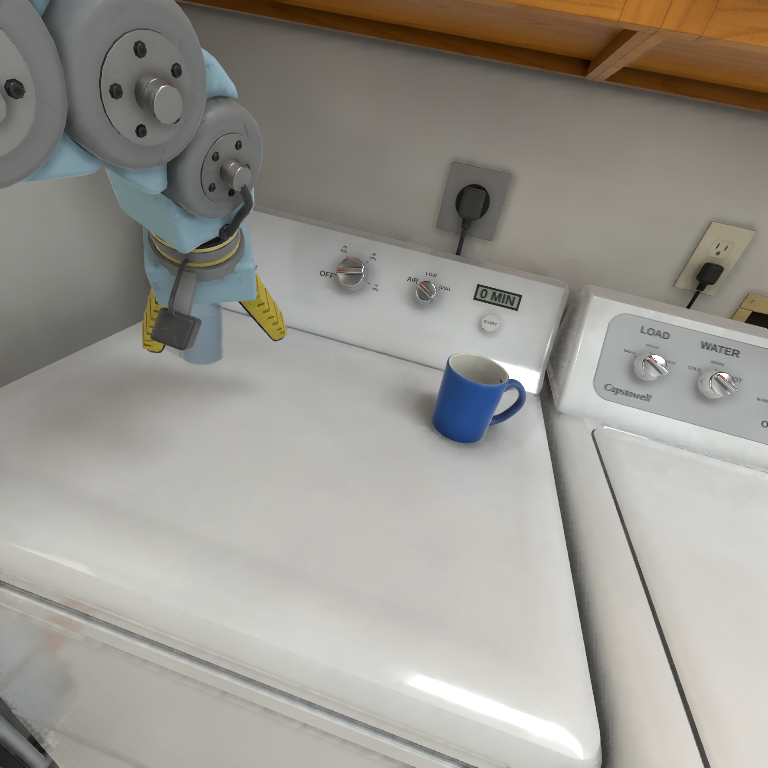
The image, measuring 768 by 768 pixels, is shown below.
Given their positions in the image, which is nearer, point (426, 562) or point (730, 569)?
point (426, 562)

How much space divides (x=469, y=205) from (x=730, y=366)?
1.586 ft

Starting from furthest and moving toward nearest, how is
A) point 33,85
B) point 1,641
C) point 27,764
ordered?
point 27,764, point 1,641, point 33,85

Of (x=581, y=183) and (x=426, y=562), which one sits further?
(x=581, y=183)

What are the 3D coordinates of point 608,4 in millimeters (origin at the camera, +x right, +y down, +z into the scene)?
(206, -349, 361)

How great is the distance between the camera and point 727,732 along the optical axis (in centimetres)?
27.6

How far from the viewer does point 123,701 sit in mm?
432

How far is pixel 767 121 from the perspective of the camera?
59.2 centimetres

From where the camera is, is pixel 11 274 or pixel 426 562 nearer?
pixel 426 562

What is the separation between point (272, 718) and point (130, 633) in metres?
0.145

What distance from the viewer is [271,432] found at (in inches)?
18.54

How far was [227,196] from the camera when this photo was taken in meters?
0.249

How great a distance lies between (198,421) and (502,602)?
14.75 inches

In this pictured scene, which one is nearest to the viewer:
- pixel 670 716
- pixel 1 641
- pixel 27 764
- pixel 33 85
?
pixel 33 85

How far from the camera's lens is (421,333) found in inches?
27.28

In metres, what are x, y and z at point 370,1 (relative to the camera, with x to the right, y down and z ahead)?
(-0.019, -0.524, 0.538)

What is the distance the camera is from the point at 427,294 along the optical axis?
658 mm

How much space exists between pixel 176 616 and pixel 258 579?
0.062 m

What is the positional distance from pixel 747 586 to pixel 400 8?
804 millimetres

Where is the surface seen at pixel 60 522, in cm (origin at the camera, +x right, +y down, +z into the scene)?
(-27.1, 11.6, 32.9)

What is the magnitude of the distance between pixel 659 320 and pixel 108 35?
698 millimetres

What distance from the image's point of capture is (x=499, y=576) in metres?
0.365

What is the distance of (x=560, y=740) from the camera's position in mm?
269
